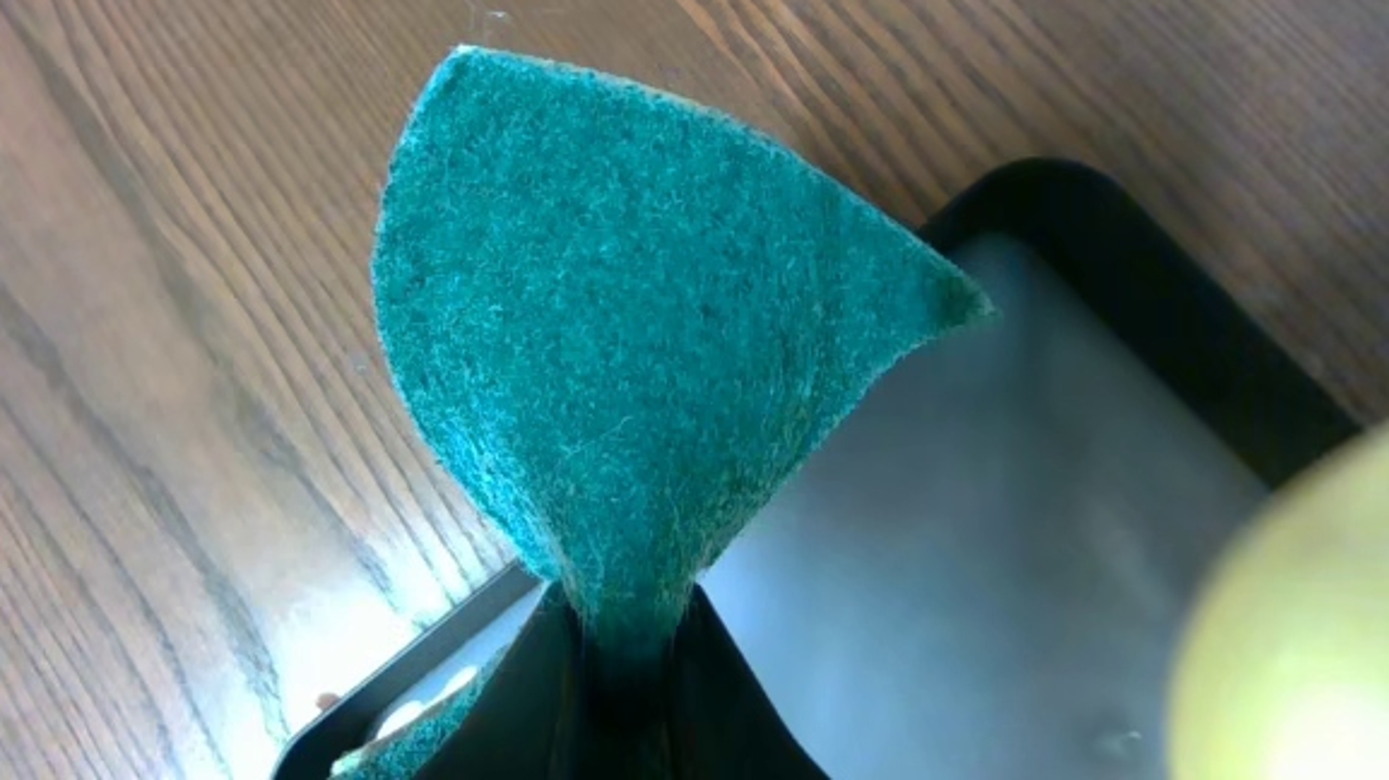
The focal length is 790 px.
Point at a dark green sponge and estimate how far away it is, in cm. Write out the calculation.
Location: (653, 299)
Endpoints: (446, 466), (761, 138)
Size in pixels = √((761 - 446)² + (466 - 138)²) = 455 px
Actual size ≈ 5.2 cm
Depth = focal length × actual size / size in pixels = 790 × 5.2 / 455 = 9.0 cm
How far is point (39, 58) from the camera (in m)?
0.273
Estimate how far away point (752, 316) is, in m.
0.085
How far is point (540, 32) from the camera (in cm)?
25.6
